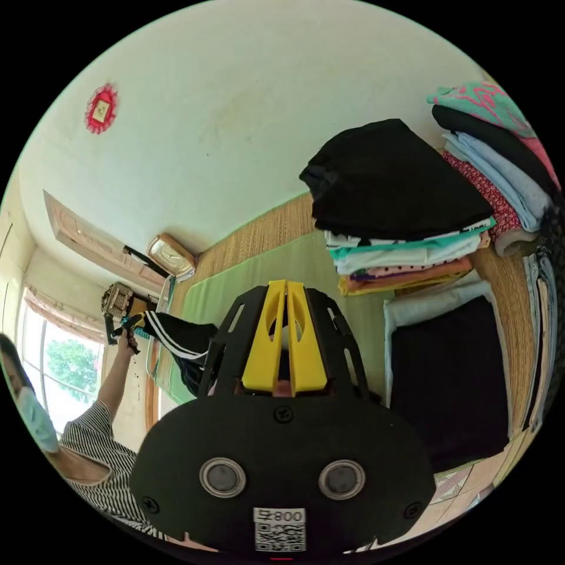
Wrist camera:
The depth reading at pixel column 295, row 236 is 56 cm.
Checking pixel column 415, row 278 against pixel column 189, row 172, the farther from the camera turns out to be pixel column 189, row 172.
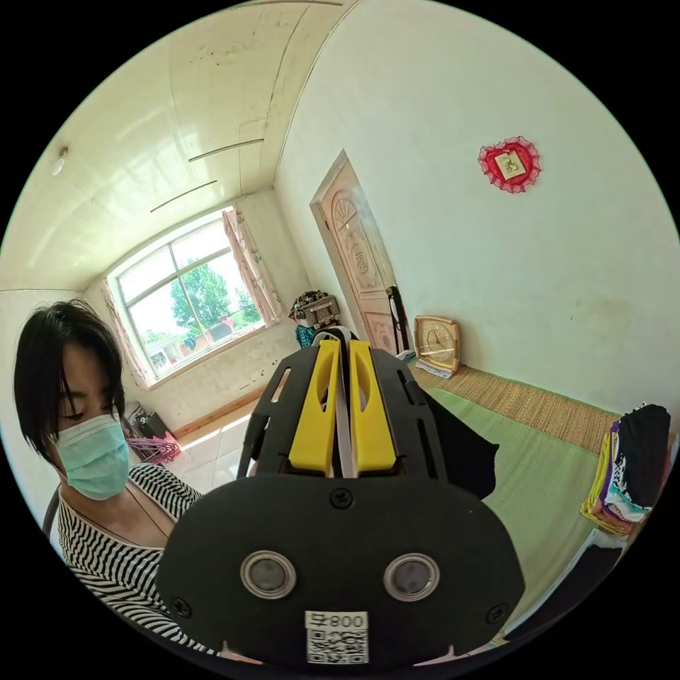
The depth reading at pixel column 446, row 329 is 106 cm.
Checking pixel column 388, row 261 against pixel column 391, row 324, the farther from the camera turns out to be pixel column 391, row 324.
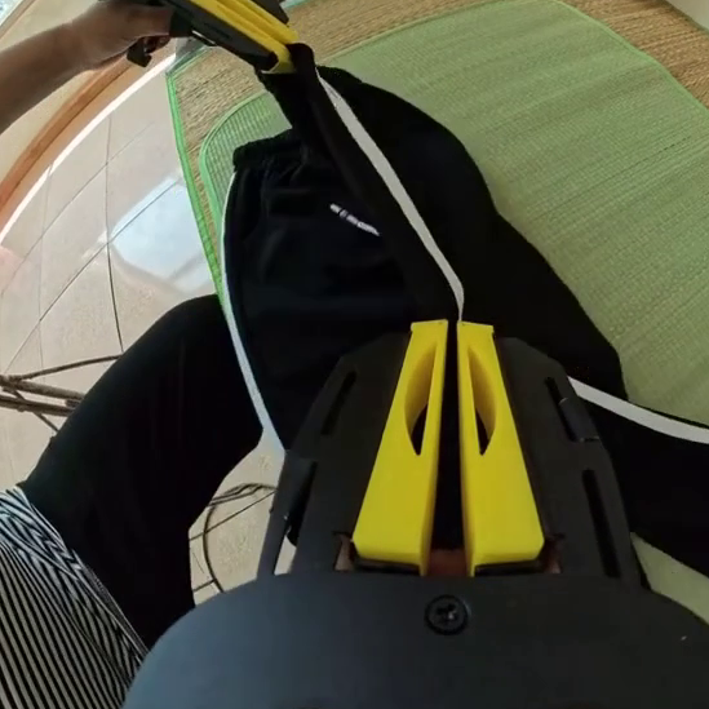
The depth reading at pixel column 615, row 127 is 30 cm.
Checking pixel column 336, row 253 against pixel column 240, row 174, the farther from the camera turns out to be pixel column 240, row 174.
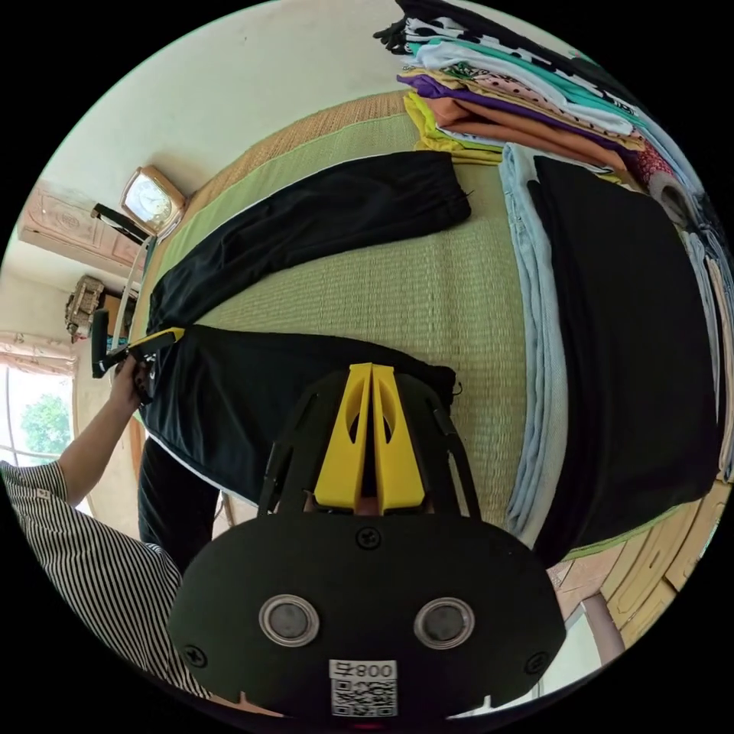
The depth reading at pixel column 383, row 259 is 20 cm.
